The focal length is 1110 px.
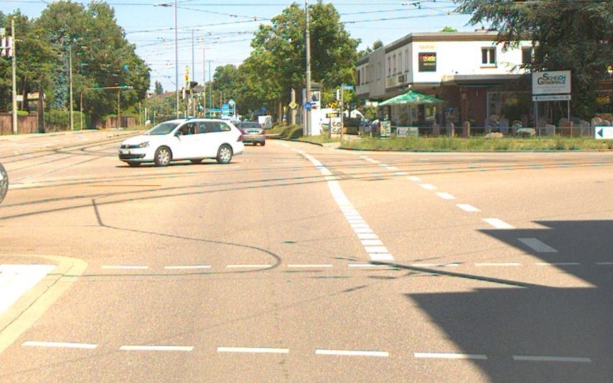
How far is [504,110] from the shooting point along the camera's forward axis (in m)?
69.6

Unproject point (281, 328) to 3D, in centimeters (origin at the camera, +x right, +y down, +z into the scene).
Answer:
(-19, 99, 845)

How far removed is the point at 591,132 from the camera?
196 ft

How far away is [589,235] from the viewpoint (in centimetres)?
1462

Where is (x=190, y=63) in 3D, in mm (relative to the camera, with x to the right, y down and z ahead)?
(-6857, -7210, 65223)

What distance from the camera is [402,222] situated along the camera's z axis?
54.6 ft

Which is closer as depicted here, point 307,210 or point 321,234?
point 321,234

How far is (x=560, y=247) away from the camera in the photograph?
13337 mm

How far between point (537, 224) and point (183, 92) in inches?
1992

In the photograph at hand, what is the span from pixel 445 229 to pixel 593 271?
14.0 feet

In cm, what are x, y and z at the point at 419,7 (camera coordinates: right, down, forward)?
(412, -636, 4011)

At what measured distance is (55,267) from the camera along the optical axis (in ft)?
37.9

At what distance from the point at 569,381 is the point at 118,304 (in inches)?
166

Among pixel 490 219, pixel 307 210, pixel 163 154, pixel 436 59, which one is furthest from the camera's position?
pixel 436 59

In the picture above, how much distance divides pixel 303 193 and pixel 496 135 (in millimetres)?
38818

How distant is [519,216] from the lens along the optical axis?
17.4 m

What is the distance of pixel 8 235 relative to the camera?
48.9 ft

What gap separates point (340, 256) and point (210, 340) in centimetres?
487

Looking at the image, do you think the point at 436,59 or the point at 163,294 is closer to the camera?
the point at 163,294

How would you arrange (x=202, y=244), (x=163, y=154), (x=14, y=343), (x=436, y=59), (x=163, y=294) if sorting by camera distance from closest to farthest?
(x=14, y=343)
(x=163, y=294)
(x=202, y=244)
(x=163, y=154)
(x=436, y=59)

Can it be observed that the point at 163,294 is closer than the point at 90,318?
No

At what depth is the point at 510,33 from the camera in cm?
6362

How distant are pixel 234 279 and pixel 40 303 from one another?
6.89 ft
